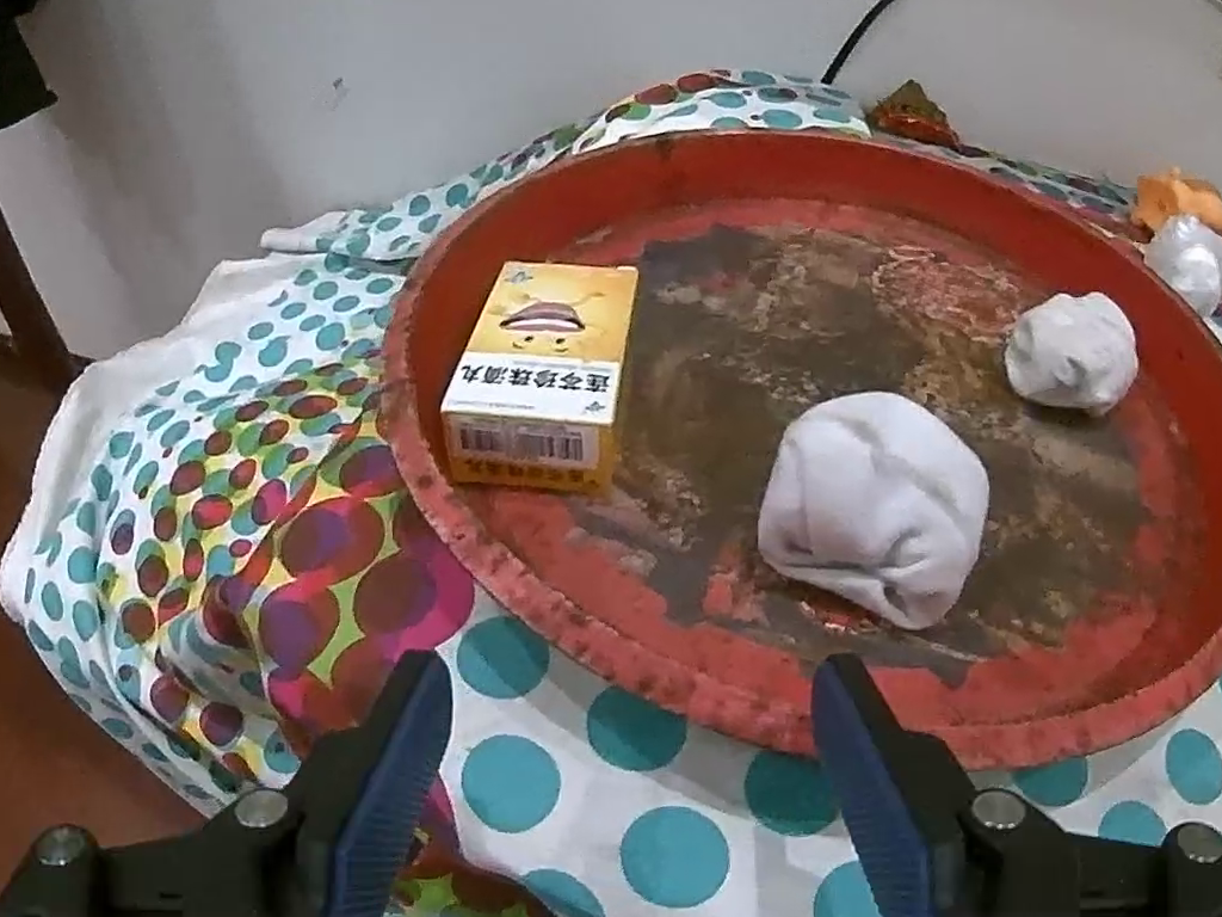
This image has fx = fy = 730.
Which way across the photo must the yellow box located at (x=531, y=399) be dragged so that it reaches the worn red tray located at (x=809, y=269)? Answer right or left. right
With respect to the worn red tray located at (x=809, y=269), where is the yellow box located at (x=531, y=399) in depth from the camera: farther or closer? closer
Compared with 9 cm, is the yellow box located at (x=531, y=399) narrower? True or false? true
